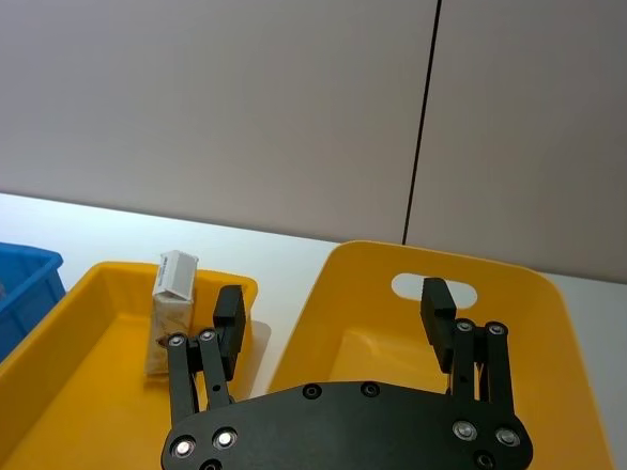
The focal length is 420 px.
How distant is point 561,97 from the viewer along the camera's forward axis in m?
0.427

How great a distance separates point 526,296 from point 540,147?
18.2 cm

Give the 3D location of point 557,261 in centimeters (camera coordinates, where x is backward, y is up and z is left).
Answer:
(-55.3, -3.5, -32.5)

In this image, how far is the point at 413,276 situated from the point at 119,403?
1.160ft

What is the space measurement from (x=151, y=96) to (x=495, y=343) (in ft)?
1.707

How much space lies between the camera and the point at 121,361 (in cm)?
42.2

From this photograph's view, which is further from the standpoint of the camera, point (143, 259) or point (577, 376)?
point (143, 259)

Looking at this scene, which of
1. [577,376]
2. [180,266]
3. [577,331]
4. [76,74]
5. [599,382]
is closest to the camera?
[577,376]

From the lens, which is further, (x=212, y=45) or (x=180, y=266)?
(x=212, y=45)

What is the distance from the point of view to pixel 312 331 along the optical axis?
35.6cm

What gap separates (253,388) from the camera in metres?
0.407

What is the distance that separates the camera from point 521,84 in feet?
1.412

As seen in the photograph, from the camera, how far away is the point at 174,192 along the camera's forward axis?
0.622 m

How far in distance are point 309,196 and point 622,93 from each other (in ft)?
1.193

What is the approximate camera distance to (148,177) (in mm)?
614

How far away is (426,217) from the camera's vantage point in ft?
1.830

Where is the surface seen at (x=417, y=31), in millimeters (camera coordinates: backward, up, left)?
(-427, 209, -107)

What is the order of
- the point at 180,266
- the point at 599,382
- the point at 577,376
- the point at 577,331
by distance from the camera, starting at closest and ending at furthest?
the point at 577,376
the point at 180,266
the point at 599,382
the point at 577,331

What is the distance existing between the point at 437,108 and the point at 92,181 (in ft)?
1.670

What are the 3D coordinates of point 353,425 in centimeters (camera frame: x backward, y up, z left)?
(-10.9, -5.0, -1.0)

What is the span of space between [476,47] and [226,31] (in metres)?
0.271

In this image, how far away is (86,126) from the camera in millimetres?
583
